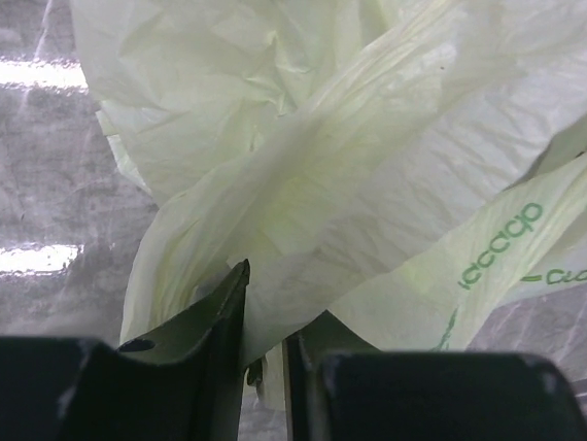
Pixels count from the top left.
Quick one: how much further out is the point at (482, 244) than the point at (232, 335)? 11.7 cm
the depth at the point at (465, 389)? 3.2 cm
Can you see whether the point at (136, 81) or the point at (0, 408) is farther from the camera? the point at (136, 81)
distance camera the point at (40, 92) 16.5 cm
